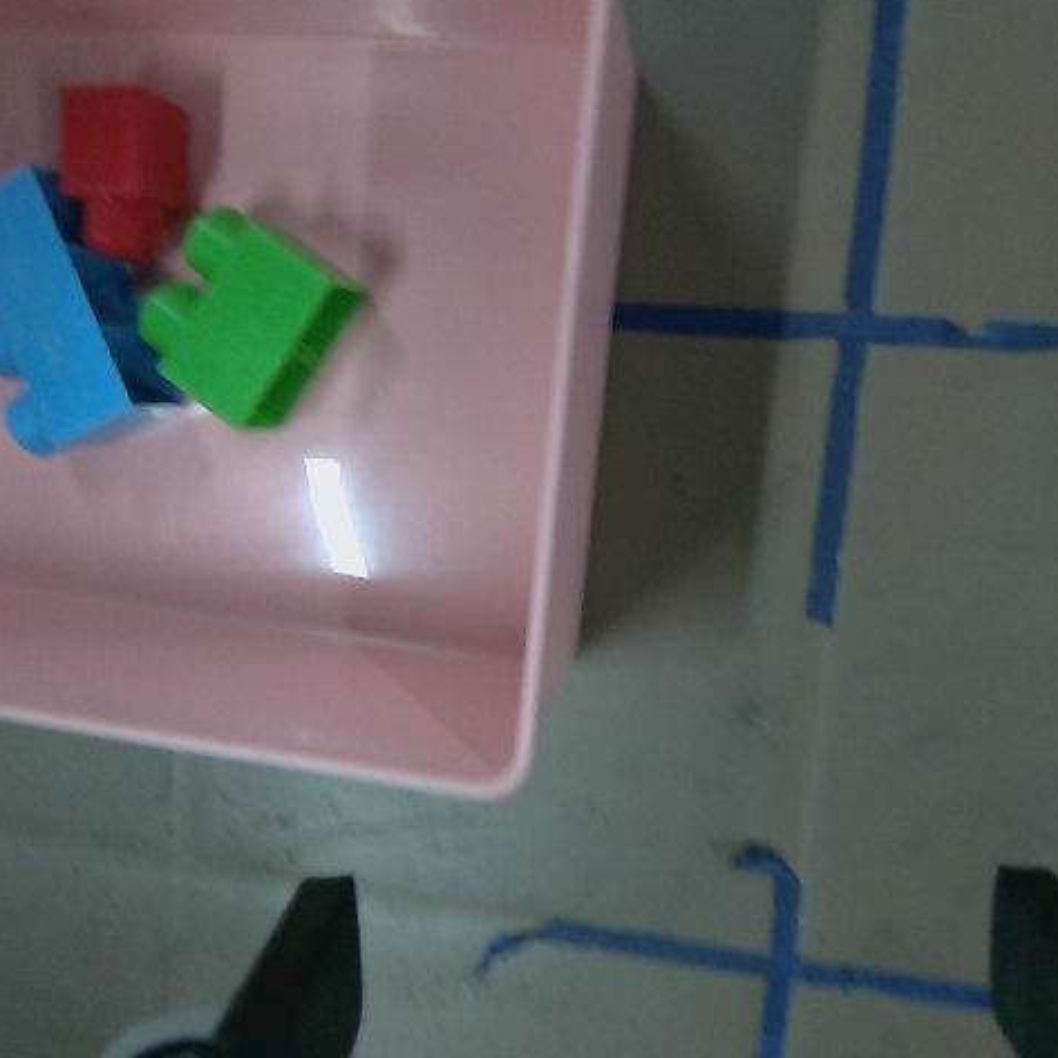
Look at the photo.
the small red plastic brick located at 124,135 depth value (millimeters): 358
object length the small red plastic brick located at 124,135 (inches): 2.3
